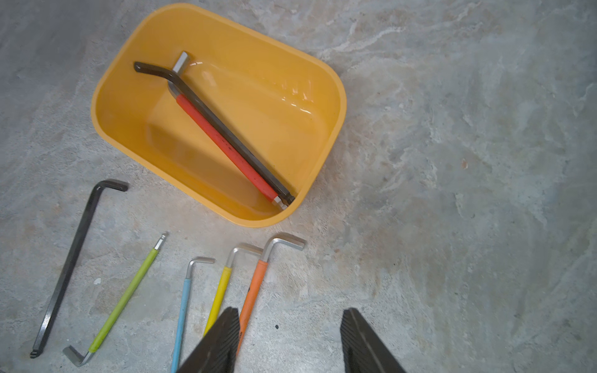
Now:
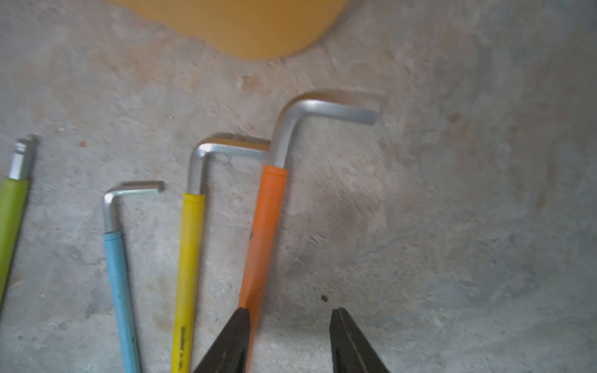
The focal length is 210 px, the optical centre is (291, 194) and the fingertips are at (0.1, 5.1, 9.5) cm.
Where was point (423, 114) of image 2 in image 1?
[324, 247]
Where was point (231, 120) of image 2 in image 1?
[248, 238]
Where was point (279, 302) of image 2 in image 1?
[255, 325]
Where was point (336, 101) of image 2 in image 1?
[288, 240]
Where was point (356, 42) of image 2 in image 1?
[299, 217]
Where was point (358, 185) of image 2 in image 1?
[296, 273]
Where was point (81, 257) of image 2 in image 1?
[169, 288]
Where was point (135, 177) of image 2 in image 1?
[204, 255]
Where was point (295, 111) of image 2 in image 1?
[273, 241]
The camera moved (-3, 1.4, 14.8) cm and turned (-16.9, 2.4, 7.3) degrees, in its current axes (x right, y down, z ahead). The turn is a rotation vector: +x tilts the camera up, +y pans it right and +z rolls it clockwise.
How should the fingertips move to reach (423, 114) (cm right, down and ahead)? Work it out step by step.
Same point in image 1: (324, 247)
Lens distortion: small
With the camera's turn undone = (324, 247) rotated by (16.9, -2.4, -7.3) degrees = (317, 180)
Parallax in x = 317 - 423 = -106 px
Pixels from centre = 317 - 291 = 26 px
Depth = (focal length * move right - pixels from centre * move ahead) / parallax = (210 * (-3) - 26 * 14.8) / (-106) = (-630 - 384.8) / (-106) = -1014.8 / (-106) = 9.6 cm
Right of the camera ≈ 6.1 cm
Down from the camera ≈ -3.4 cm
From the fingertips = (right, down, depth) - fingertips = (6.1, -3.4, 9.6) - (0.1, 5.1, 9.5) = (6.0, -8.5, 0.1) cm
Would the fingertips close on that exact spot? no
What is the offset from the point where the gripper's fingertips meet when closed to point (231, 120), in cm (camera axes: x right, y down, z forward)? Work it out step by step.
Same point in image 1: (248, 238)
Lens distortion: small, but non-square pixels can throw off triangulation
Depth ≈ 9.9 cm
Right of the camera ≈ -2.8 cm
Down from the camera ≈ -3.3 cm
From the fingertips = (right, down, depth) - fingertips = (-2.8, -3.3, 9.9) - (0.1, 5.1, 9.5) = (-2.9, -8.4, 0.4) cm
Would the fingertips close on that exact spot? no
